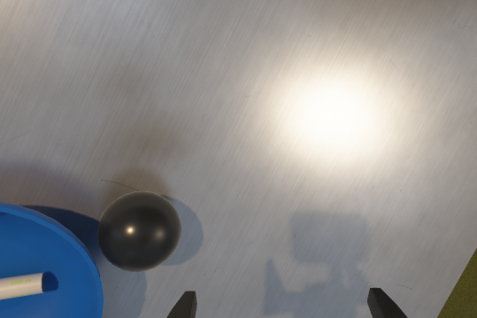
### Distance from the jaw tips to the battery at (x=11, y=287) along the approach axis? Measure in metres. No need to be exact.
0.08 m

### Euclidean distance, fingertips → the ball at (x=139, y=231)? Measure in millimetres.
122 mm

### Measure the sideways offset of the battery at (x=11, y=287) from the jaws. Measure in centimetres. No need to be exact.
Left: 18 cm

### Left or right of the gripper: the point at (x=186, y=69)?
Left

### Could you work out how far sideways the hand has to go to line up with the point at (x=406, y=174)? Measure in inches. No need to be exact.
Right: 6 in

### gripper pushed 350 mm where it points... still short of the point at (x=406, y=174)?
Nope

